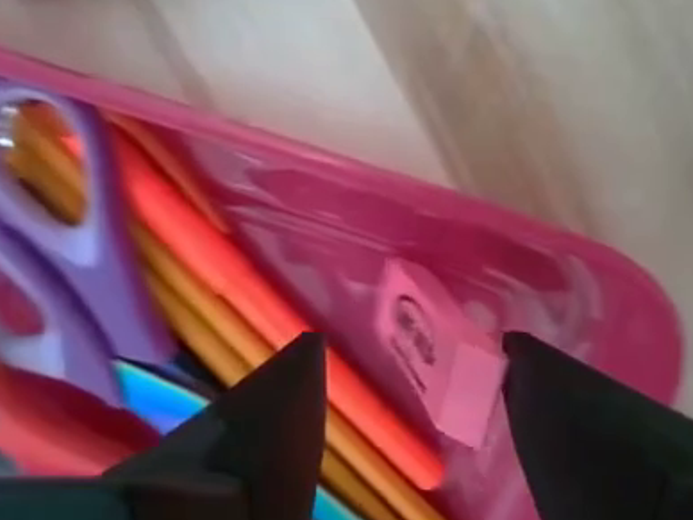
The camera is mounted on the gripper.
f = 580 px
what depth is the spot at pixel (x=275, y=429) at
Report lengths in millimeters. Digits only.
70
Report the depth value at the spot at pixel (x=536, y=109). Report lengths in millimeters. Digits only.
131
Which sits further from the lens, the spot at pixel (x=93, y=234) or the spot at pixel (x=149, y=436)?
spot at pixel (x=149, y=436)
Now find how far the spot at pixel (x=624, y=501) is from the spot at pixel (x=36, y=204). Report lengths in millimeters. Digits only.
134
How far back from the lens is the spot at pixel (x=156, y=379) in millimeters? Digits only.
146
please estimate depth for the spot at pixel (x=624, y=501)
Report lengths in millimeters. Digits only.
65
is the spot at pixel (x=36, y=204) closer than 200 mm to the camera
Yes.
